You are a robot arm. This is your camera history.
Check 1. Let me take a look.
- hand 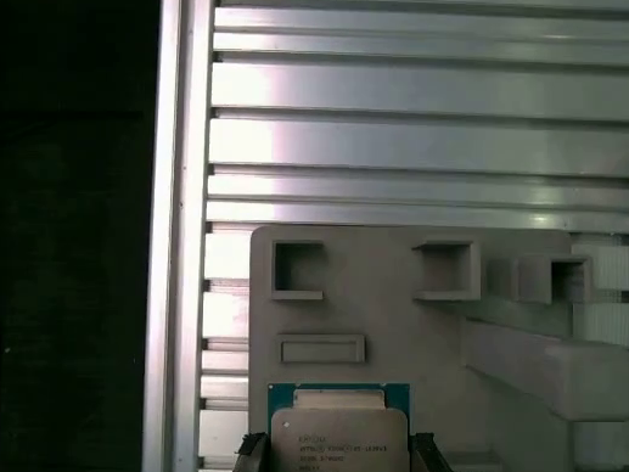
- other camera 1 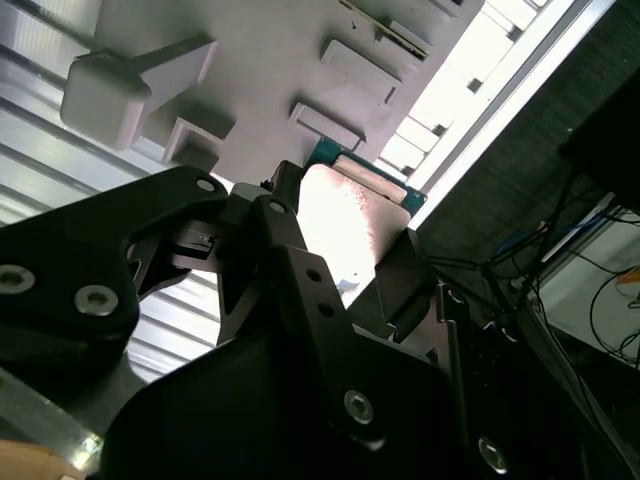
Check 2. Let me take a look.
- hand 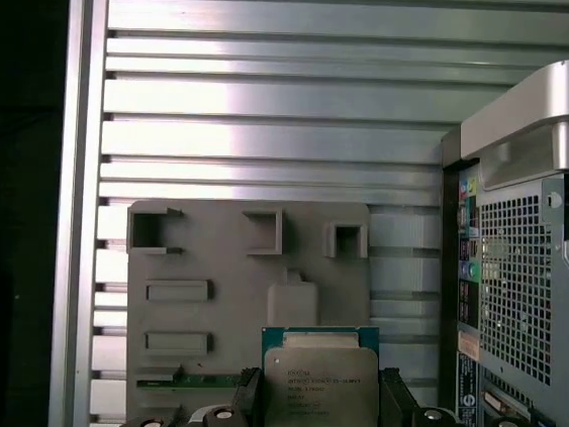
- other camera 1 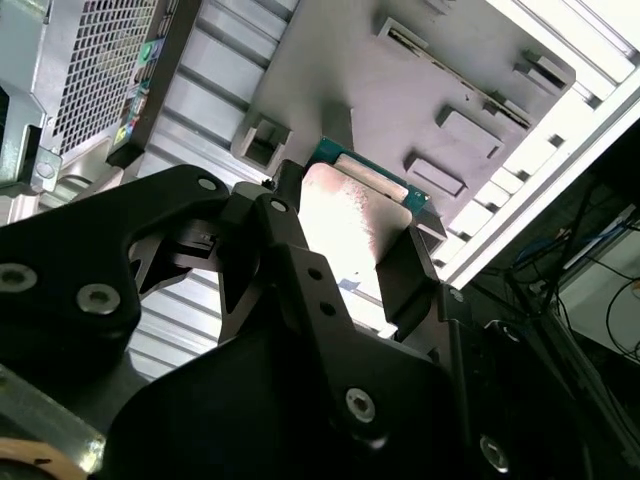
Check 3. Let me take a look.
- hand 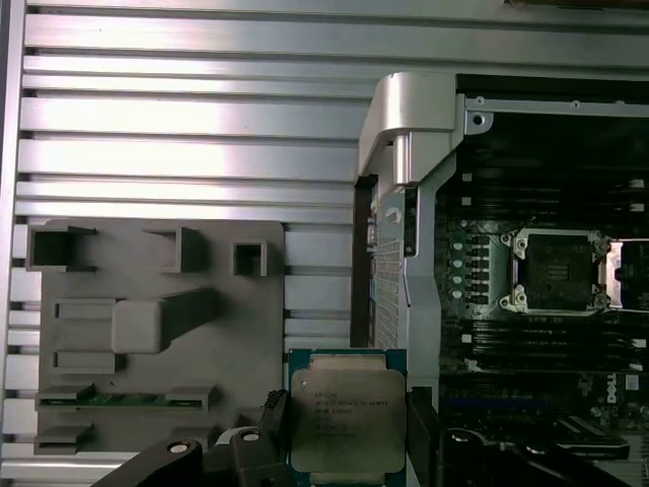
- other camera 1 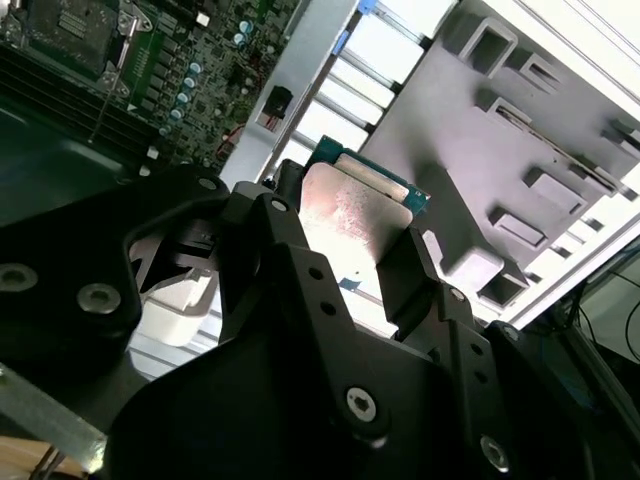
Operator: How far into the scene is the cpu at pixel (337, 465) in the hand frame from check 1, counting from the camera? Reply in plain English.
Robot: The camera is 14.4cm from the cpu at pixel (337, 465) in the hand frame from check 1.
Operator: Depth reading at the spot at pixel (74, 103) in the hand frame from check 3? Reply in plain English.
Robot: Around 37.4cm.
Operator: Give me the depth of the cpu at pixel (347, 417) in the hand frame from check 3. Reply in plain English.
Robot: It's roughly 14.9cm from the lens.
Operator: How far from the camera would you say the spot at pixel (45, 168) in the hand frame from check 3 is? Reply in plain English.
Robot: Somewhere near 37.2cm.
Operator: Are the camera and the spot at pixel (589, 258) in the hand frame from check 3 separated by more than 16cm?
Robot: yes
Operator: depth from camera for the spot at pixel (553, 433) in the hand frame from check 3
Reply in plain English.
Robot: It's 29.0cm away.
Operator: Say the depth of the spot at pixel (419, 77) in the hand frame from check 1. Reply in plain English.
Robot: Its depth is about 34.2cm.
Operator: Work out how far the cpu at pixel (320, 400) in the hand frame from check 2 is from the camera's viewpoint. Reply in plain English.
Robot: 14.5cm from the camera.
